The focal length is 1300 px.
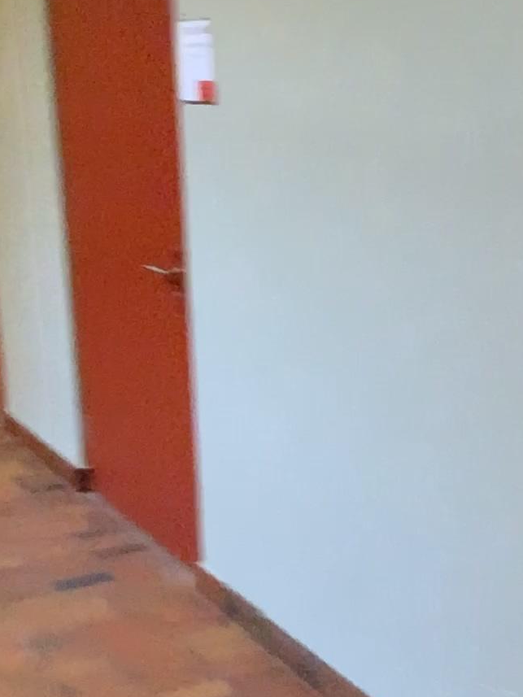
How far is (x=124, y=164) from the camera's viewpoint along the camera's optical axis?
4.06m

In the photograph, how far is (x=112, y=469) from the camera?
4422mm

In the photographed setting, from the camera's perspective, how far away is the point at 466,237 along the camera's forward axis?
256cm

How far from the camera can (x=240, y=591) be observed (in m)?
3.85

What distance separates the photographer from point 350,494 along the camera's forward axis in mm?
3135

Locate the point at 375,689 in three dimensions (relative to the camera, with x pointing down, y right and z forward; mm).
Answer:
(855, 285, 3204)

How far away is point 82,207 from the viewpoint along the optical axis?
4367 mm

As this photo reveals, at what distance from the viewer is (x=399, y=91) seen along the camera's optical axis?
108 inches

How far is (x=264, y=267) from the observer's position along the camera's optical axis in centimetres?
340

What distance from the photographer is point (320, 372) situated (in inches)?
126
